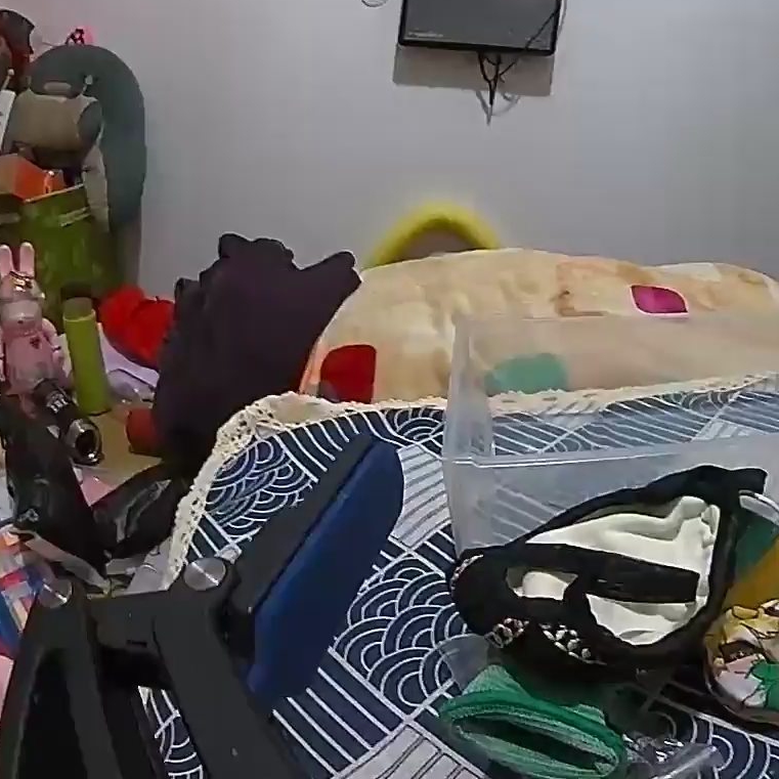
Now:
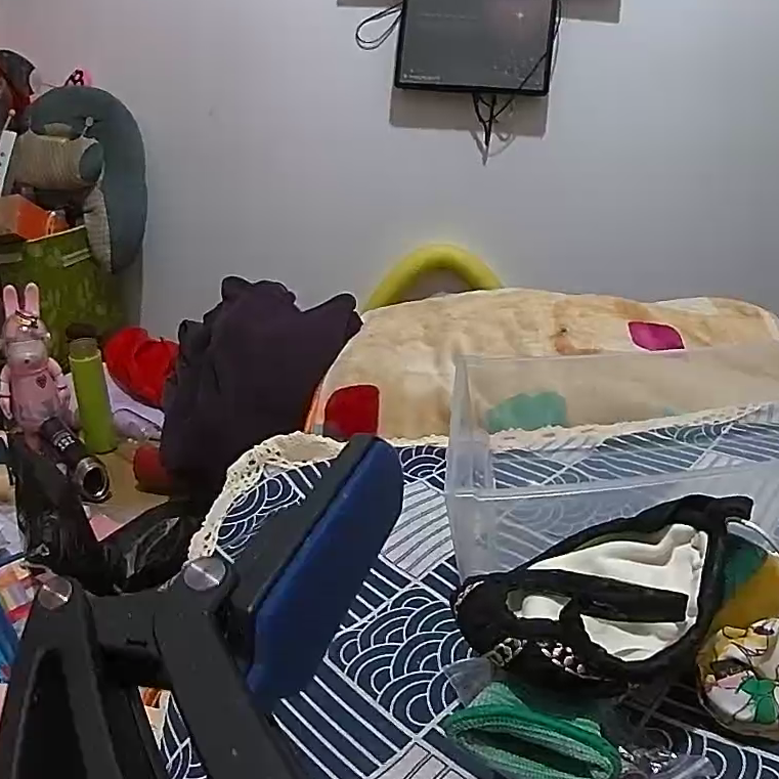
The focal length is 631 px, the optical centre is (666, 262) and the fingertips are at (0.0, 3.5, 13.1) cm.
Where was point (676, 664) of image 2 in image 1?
[685, 648]
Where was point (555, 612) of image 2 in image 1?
[558, 591]
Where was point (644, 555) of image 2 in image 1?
[652, 529]
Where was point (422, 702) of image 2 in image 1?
[414, 681]
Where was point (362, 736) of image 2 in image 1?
[351, 716]
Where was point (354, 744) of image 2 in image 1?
[342, 725]
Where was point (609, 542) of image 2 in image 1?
[615, 514]
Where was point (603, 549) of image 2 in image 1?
[609, 522]
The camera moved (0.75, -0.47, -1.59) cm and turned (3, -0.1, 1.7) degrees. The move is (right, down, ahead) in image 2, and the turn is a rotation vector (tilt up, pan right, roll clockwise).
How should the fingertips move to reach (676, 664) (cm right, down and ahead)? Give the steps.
Same point in image 1: (685, 648)
Lens distortion: too large to triangulate
Depth by eye ≈ 20.2 cm
Right of the camera ≈ 0.4 cm
Down from the camera ≈ 15.1 cm
Offset = (right, down, depth) - fingertips = (0.4, 15.1, 20.2) - (0.0, 3.5, 13.1) = (0.4, 11.6, 7.1) cm
Between the fingers? no
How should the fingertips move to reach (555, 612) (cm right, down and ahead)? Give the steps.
Same point in image 1: (558, 591)
Lens distortion: too large to triangulate
Depth by eye ≈ 20.5 cm
Right of the camera ≈ -4.1 cm
Down from the camera ≈ 13.0 cm
Offset = (right, down, depth) - fingertips = (-4.1, 13.0, 20.5) - (0.0, 3.5, 13.1) = (-4.1, 9.5, 7.4) cm
Between the fingers? no
